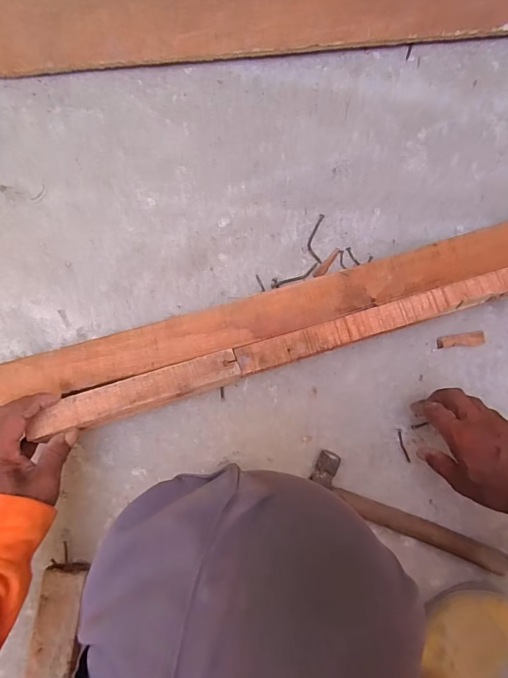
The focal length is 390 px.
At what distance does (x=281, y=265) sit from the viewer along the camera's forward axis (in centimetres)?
53.0

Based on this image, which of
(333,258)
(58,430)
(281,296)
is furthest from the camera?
(333,258)

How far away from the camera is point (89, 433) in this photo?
511 mm

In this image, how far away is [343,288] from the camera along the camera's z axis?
483 millimetres

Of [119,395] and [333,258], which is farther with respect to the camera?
[333,258]

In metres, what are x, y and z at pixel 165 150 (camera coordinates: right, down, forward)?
(-0.119, -0.252, 0.526)

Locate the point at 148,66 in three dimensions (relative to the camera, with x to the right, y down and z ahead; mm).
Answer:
(-142, -364, 527)

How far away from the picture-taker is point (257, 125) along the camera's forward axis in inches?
21.18

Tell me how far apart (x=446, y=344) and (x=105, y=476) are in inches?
18.96

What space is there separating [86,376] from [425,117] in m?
0.569

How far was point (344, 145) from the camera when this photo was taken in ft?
1.796

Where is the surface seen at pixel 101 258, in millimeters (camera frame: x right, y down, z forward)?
(-200, -105, 517)

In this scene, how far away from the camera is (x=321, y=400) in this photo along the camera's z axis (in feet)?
1.737

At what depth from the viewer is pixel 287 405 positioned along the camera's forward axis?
526 mm

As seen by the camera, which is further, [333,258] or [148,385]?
[333,258]

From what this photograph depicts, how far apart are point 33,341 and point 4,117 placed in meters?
0.294

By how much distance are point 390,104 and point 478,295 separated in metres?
0.294

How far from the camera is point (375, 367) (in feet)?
1.744

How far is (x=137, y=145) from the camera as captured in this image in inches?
20.57

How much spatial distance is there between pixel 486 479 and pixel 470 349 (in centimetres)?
20.1

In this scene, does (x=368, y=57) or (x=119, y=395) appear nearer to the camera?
(x=119, y=395)

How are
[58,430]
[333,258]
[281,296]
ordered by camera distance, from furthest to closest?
[333,258]
[281,296]
[58,430]

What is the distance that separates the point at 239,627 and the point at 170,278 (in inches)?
17.12
